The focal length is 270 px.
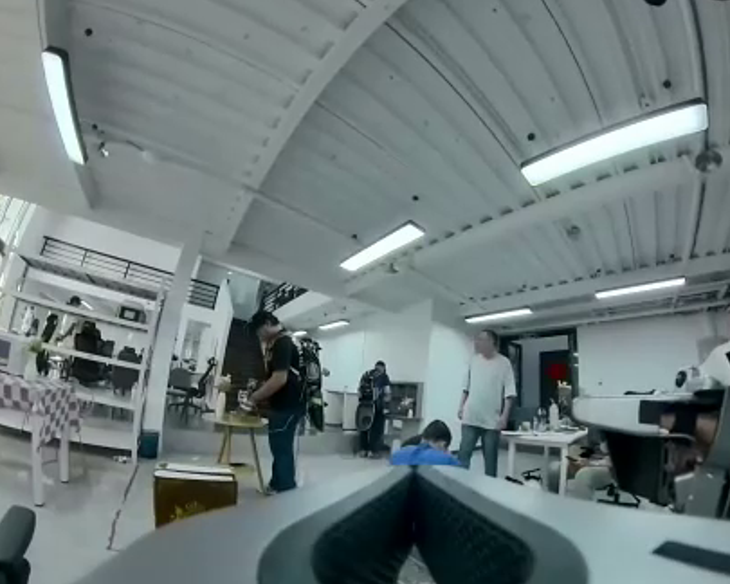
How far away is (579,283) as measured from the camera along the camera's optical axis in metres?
3.308

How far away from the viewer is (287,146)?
217.7 centimetres

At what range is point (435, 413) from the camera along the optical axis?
394.1cm

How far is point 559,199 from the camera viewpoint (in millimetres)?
2035

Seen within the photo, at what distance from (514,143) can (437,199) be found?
894 millimetres

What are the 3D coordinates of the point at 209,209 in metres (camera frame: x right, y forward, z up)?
(-1.824, 3.073, 0.986)

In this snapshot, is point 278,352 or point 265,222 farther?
point 265,222

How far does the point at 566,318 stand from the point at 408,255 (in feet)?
11.282

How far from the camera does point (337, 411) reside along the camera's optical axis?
5069 millimetres

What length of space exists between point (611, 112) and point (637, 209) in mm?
1246

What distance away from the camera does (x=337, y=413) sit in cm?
505.5

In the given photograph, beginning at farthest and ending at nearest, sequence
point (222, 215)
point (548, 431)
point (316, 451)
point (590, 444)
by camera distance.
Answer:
point (316, 451) > point (222, 215) > point (548, 431) > point (590, 444)

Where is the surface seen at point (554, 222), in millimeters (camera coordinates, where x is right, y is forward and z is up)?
(1907, 2390, 782)

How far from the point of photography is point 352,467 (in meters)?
3.163

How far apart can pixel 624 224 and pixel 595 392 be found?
3364mm

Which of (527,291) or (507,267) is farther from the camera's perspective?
(527,291)

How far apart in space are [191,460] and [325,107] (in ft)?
12.103

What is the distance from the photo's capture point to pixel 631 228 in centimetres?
207.7

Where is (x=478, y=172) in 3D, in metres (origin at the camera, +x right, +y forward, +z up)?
(0.909, 2.090, 1.029)

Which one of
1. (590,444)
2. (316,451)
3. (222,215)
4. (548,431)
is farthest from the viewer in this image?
(316,451)

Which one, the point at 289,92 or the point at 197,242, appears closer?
the point at 289,92

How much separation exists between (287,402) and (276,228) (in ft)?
7.016

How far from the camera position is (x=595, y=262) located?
9.182ft
